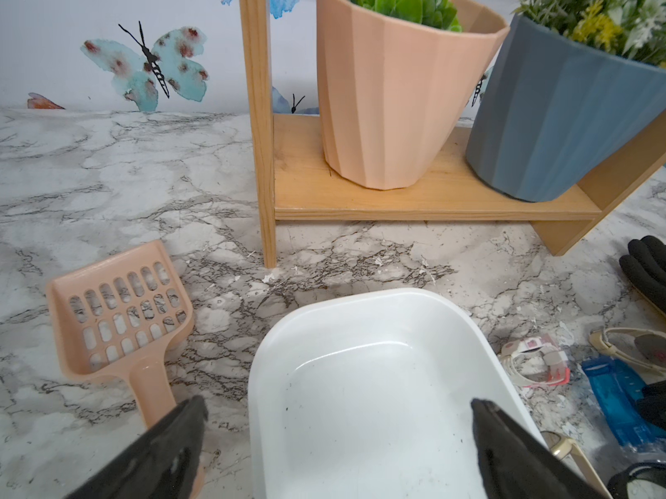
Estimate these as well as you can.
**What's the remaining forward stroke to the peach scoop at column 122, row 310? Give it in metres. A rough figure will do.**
0.13 metres

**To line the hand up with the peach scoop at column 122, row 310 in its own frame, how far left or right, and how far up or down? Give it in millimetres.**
left by 183 millimetres, then down by 61 millimetres

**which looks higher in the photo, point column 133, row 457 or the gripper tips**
the gripper tips

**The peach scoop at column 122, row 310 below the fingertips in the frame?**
no

